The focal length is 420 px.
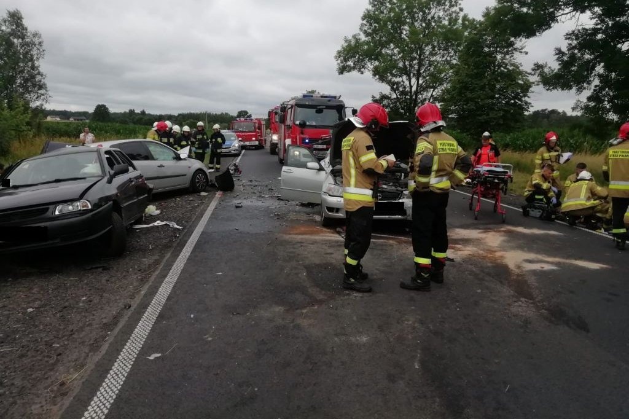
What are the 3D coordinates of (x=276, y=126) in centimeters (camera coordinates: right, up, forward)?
(-227, 493, 2492)

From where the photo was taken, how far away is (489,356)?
3248mm

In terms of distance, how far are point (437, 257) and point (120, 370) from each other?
345cm

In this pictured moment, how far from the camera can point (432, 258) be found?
196 inches

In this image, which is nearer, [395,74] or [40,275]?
[40,275]

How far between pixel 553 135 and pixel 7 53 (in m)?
59.2

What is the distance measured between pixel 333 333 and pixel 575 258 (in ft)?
14.2

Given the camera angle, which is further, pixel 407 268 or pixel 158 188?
pixel 158 188

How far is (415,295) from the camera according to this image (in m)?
4.50

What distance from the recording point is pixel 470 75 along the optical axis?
19.7 meters

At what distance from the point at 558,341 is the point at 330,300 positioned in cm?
204

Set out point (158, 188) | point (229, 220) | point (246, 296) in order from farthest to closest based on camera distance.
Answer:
1. point (158, 188)
2. point (229, 220)
3. point (246, 296)

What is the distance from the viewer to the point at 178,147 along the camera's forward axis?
563 inches

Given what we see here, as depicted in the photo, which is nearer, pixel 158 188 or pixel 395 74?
pixel 158 188

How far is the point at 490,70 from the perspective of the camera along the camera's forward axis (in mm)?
19891

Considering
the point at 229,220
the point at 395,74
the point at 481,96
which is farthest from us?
the point at 395,74

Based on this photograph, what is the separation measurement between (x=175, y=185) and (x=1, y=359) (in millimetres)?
7937

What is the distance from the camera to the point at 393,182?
7.93 m

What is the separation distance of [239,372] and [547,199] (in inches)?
334

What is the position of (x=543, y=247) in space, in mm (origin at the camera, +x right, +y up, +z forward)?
(3623, -597, 6648)

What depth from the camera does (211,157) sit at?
16.8m

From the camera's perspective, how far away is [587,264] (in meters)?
5.75

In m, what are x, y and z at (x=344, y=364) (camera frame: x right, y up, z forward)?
(0.22, -1.14, 3.11)
